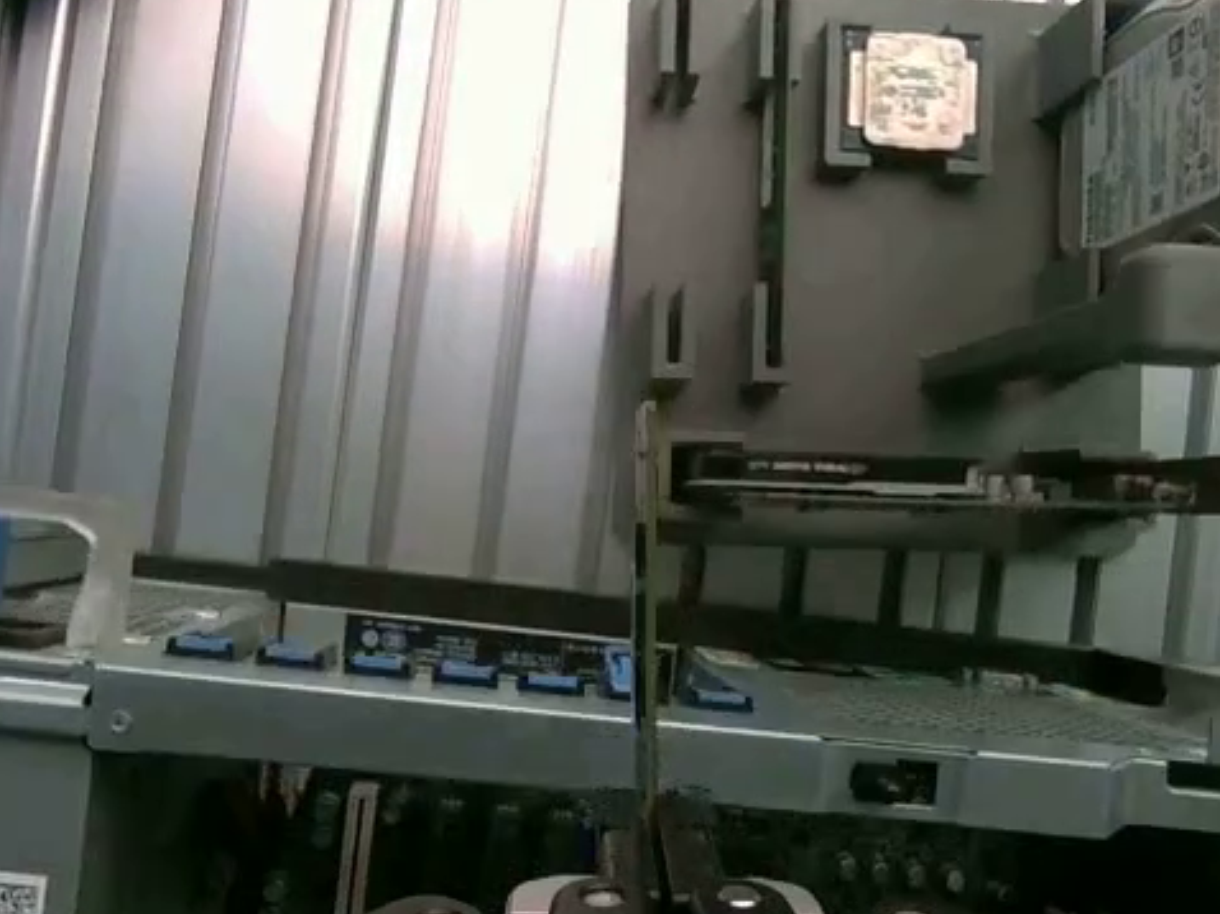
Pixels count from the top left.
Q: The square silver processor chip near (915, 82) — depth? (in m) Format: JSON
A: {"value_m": 0.374}
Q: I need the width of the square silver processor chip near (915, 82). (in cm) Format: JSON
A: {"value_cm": 4.9}
